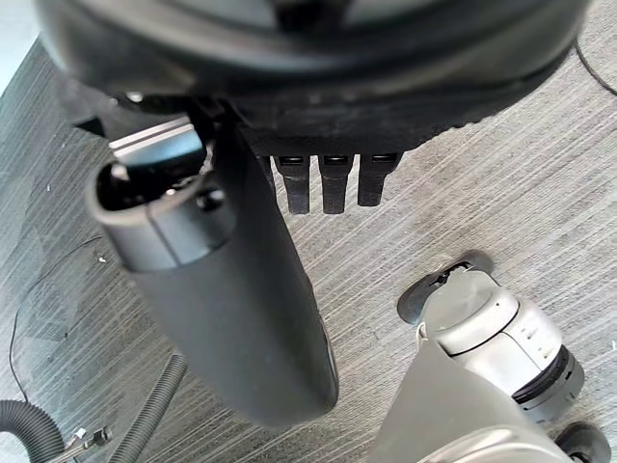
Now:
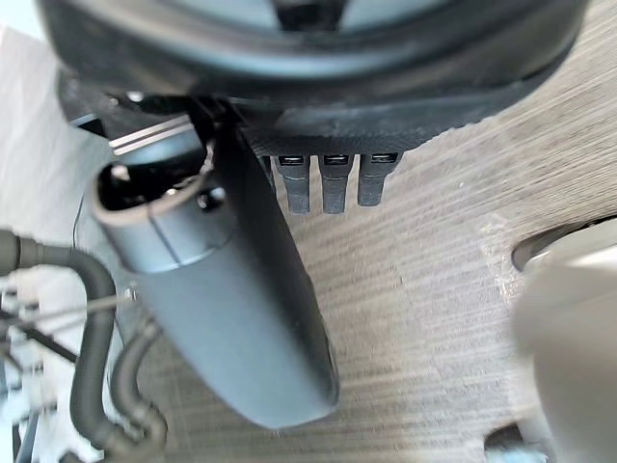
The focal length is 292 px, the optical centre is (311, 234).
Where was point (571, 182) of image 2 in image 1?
[498, 213]
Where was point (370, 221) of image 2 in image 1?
[332, 282]
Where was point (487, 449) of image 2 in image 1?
out of view
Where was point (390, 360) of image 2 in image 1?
hidden
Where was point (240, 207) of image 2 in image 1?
on the gripper
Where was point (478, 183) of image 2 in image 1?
[420, 228]
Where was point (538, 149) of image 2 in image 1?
[462, 189]
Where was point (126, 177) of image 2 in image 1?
on the gripper
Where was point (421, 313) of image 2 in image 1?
[404, 366]
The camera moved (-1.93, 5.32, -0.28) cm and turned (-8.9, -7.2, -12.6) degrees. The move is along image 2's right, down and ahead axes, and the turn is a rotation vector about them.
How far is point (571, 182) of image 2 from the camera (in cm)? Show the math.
In image 1: (498, 213)
Lens distortion: small
Corrected for the turn = (498, 213) rotated by (8.9, 7.2, 12.6) degrees = (563, 213)
Shift in y = 213 - 182 = 31 px
Pixels from centre = 213 - 234 = -21 px
Depth = (focal length * move down - pixels from centre * move ahead) / shift = (292 * 5.32 - (-21) * (-0.28)) / 31 = (1553.44 - 5.88) / 31 = 1547.56 / 31 = 49.9 cm
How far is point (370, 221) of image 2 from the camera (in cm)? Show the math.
In image 1: (332, 282)
Lens distortion: small
Corrected for the turn = (332, 282) rotated by (8.9, 7.2, 12.6) degrees = (363, 244)
Shift in y = 244 - 221 = 23 px
Pixels from centre = 244 - 234 = 10 px
Depth = (focal length * move down - pixels from centre * move ahead) / shift = (292 * 5.32 - 10 * (-0.28)) / 23 = (1553.44 - (-2.8)) / 23 = 1556.24 / 23 = 67.7 cm
